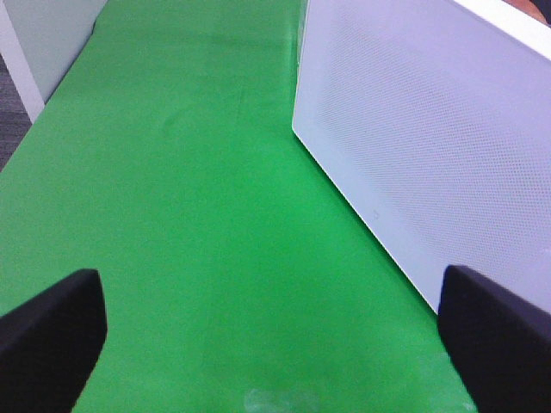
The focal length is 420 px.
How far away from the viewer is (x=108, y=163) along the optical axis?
1.581 feet

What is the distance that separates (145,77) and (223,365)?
40.8 cm

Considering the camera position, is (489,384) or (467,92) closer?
(489,384)

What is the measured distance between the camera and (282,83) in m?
0.59

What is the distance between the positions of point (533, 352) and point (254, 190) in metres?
0.39

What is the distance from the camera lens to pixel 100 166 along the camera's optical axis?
47.9 centimetres

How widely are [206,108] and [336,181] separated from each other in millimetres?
204

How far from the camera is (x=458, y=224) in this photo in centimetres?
31.4

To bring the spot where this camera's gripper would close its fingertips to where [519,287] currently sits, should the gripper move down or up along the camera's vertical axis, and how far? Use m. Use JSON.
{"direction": "down", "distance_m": 0.034}

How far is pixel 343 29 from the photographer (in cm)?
36.3

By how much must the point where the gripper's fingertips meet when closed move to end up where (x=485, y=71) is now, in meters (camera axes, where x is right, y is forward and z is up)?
(0.126, 0.134, 0.101)

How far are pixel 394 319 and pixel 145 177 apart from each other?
0.965 ft

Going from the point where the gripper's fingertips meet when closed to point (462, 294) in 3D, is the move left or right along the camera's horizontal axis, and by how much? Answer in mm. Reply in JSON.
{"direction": "right", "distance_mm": 48}

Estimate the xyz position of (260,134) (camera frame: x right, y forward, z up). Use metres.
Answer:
(-0.017, 0.519, 0.065)

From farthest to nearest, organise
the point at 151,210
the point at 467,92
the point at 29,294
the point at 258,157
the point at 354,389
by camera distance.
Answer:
1. the point at 258,157
2. the point at 151,210
3. the point at 29,294
4. the point at 354,389
5. the point at 467,92

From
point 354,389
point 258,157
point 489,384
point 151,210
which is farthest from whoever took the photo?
point 258,157

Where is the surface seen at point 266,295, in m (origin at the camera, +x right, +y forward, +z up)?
(-0.007, 0.380, -0.096)

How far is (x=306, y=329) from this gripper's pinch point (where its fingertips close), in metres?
0.26

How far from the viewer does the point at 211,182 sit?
467mm

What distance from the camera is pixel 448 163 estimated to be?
0.30 m

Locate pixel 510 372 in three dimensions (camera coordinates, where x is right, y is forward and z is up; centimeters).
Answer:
(5.0, 9.0, -3.9)

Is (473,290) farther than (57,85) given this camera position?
No

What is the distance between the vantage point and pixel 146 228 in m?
0.42

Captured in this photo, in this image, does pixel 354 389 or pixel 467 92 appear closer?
pixel 467 92

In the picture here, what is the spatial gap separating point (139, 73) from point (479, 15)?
46.9cm

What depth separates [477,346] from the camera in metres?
0.10

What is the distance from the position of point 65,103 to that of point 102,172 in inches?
5.63
